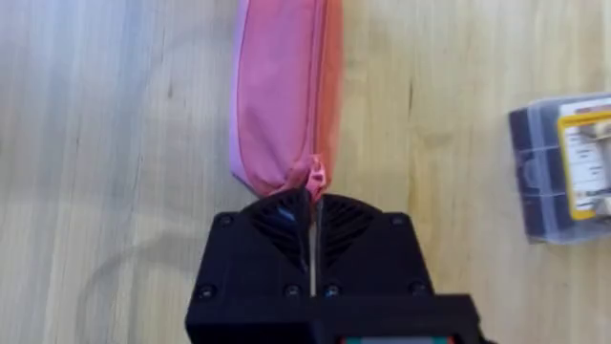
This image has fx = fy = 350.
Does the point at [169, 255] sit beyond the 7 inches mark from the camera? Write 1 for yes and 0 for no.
1

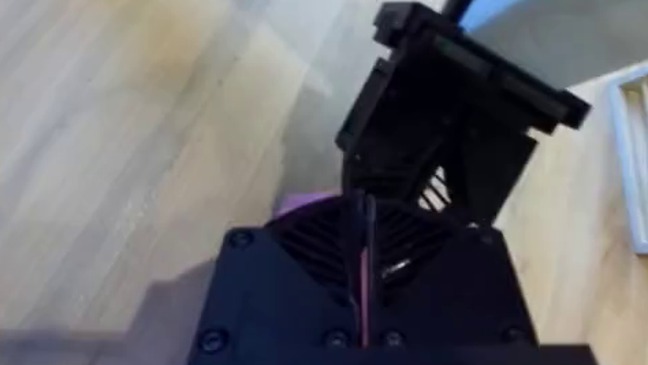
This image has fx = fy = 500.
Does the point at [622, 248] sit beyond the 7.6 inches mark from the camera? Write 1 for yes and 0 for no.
1

